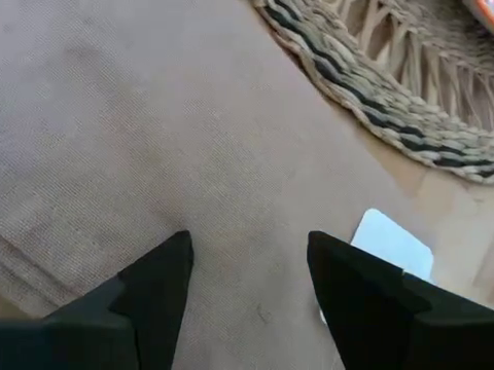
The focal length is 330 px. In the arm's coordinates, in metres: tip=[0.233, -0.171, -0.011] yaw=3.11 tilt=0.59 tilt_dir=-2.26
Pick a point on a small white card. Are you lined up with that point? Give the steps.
Small white card: at (391, 242)
Going straight down, the gripper lands at: (234, 244)
Error right in the image ≈ 0.074 m
Error up in the image ≈ -0.001 m
Image right, in the arm's axes = (cos(yaw), sin(yaw)) = (cos(3.11), sin(3.11)) = (-1.000, 0.032)
Image up, in the arm's axes = (-sin(yaw), cos(yaw)) = (-0.032, -1.000)
Move = error right · image right + error up · image up = 0.074 · (-1.000, 0.032) + (-0.001) · (-0.032, -1.000) = (-0.074, 0.003) m
Target = tip + move = (0.233, -0.171) + (-0.074, 0.003) = (0.159, -0.168) m
Distance to move = √((-0.074)² + 0.003²) = 0.074 m
Lined up (within 0.02 m)? 0.074 ≥ 0.02, so no
